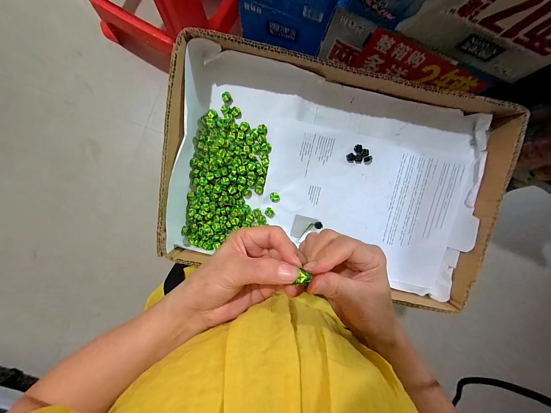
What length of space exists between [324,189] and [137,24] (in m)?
0.69

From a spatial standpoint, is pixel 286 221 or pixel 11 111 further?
pixel 11 111

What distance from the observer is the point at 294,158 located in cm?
33.9

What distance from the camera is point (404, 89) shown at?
326mm

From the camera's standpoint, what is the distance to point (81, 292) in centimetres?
71.3

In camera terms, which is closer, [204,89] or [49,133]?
[204,89]

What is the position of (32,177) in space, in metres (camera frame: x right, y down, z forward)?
(-0.718, -0.084, 0.689)

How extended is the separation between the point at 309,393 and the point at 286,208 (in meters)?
0.23

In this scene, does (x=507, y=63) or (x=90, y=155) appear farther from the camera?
(x=90, y=155)

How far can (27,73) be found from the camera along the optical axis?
27.18 inches

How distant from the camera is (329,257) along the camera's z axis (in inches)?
7.40

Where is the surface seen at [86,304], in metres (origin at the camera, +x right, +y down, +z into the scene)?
(-0.579, 0.302, 0.715)

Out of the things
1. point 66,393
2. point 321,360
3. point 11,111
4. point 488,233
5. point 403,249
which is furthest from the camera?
point 11,111

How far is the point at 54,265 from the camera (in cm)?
69.4

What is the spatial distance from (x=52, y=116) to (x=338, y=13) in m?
0.83

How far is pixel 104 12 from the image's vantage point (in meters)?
0.62

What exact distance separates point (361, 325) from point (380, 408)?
60 millimetres

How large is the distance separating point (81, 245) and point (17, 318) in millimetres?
284

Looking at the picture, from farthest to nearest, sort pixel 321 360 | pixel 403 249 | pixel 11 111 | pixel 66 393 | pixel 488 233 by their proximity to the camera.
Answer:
1. pixel 11 111
2. pixel 403 249
3. pixel 488 233
4. pixel 66 393
5. pixel 321 360

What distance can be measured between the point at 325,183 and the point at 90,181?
2.422ft

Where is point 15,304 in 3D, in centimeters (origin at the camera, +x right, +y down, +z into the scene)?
(-78.8, 29.6, 70.5)

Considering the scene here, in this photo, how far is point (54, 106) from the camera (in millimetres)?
692

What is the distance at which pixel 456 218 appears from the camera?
1.153 ft
